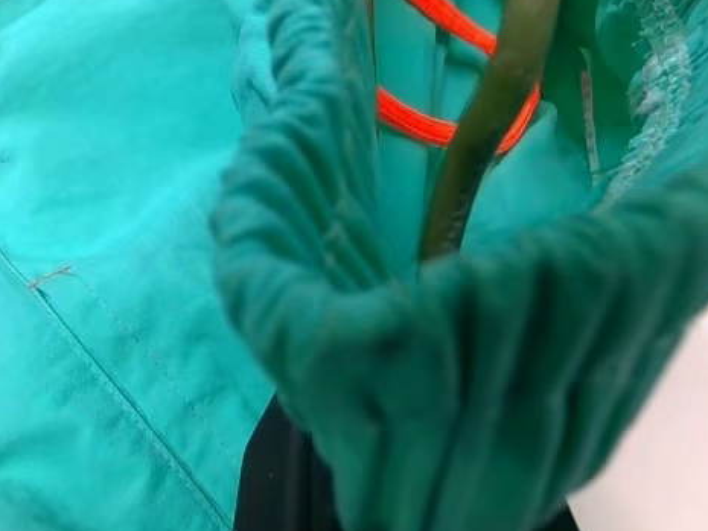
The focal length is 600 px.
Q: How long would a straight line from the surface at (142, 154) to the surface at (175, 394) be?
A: 6.1 centimetres
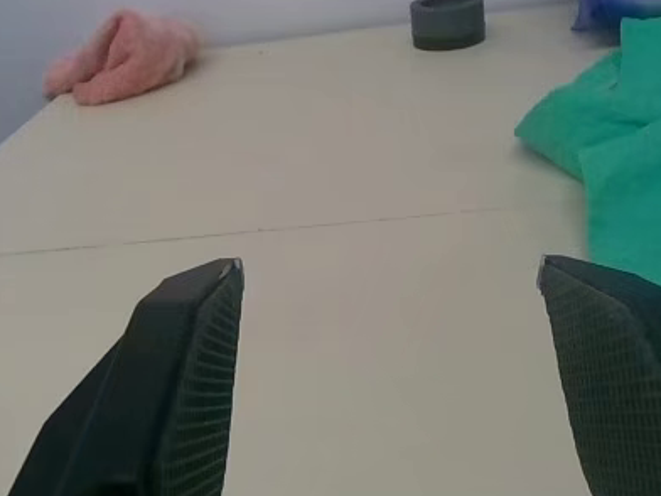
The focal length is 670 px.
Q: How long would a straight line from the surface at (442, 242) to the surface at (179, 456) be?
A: 24.5 centimetres
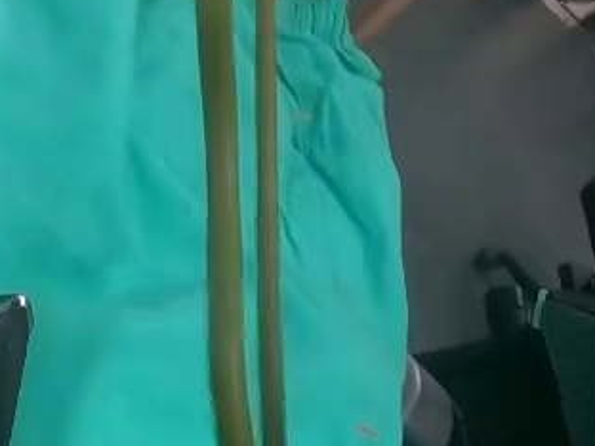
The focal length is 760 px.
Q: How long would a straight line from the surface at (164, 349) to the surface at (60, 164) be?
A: 6.0 centimetres
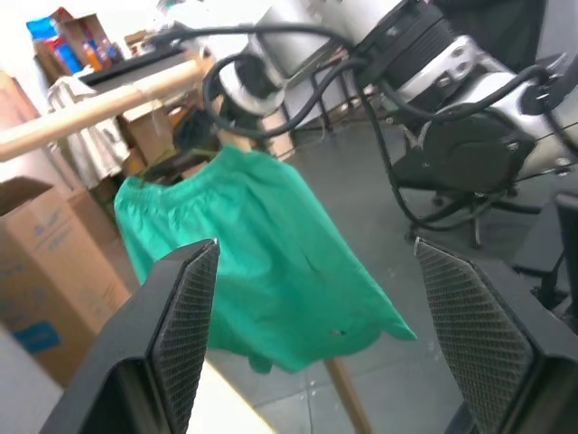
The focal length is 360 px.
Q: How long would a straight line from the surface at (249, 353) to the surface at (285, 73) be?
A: 44.9 centimetres
